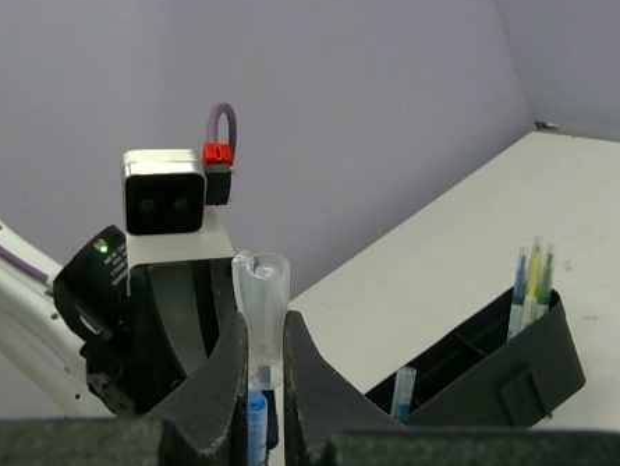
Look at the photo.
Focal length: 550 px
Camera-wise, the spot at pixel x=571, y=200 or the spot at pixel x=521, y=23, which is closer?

The spot at pixel x=571, y=200

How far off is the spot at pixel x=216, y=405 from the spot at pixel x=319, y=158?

79.7 centimetres

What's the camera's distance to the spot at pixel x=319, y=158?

86.6 centimetres

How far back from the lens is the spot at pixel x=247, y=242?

85.6 centimetres

